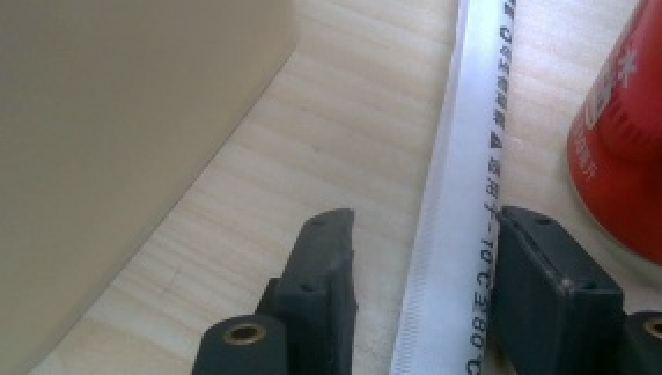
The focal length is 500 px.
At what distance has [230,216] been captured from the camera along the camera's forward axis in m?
0.124

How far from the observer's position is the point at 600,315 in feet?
0.209

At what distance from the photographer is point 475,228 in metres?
0.092

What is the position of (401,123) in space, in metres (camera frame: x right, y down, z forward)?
(0.019, -0.017, 0.134)

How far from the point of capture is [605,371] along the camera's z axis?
65 mm

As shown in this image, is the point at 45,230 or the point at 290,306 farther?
the point at 45,230

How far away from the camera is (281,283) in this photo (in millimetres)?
74

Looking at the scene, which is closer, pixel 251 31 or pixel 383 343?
pixel 383 343

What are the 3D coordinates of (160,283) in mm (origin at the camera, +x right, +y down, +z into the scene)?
(-38, 22, 117)

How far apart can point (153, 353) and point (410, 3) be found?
0.121 meters

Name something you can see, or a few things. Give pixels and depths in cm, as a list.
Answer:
- cream tub (63, 109): 8.6 cm
- long white paper-wrapped straw (461, 202): 9.5 cm

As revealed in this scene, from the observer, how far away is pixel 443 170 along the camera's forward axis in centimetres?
9.9

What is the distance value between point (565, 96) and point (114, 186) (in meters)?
0.114

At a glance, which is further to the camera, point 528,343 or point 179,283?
point 179,283

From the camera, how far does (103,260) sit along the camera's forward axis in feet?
0.366

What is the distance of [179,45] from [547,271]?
3.18 inches

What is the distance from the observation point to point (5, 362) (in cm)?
10.2

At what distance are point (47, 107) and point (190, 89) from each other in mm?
34
